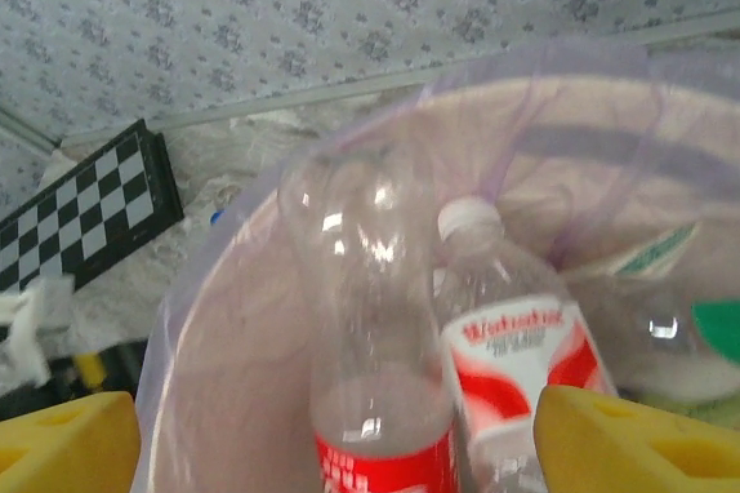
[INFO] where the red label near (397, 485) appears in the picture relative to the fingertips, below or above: below
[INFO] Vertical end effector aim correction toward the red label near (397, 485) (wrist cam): down
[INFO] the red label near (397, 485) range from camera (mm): 195
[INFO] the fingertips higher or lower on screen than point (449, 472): higher
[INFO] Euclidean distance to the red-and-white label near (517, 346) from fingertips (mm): 127
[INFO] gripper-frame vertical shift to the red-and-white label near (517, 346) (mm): down by 56
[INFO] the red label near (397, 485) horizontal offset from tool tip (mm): right by 25
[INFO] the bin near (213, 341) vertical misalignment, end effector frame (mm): down by 71
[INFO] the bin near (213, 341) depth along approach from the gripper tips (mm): 112
